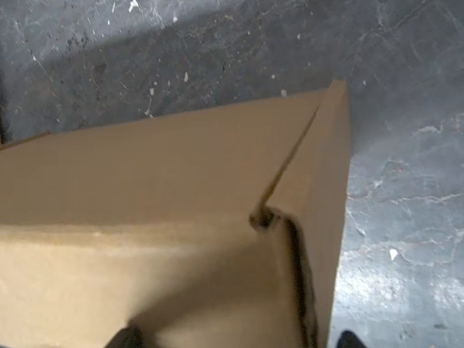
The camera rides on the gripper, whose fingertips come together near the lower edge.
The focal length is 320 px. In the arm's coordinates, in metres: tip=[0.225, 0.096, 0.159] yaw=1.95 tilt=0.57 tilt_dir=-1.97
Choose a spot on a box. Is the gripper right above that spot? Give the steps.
Box: at (96, 222)
Going straight down, the gripper lands at: (231, 345)
Offset right in the image: about -0.028 m
Offset up in the image: about 0.037 m
Image right, in the arm's axes = (cos(yaw), sin(yaw)) = (cos(1.95), sin(1.95)) = (-0.370, 0.929)
Image up, in the arm's axes = (-sin(yaw), cos(yaw)) = (-0.929, -0.370)
Move = offset right * image right + offset up * image up = -0.028 * (-0.370, 0.929) + 0.037 * (-0.929, -0.370) = (-0.024, -0.040) m
Goal = tip + move = (0.225, 0.096) + (-0.024, -0.040) = (0.201, 0.056) m
Distance to move = sqrt((-0.024)^2 + (-0.040)^2) = 0.047 m
Lined up (within 0.02 m)? 0.047 >= 0.02, so no
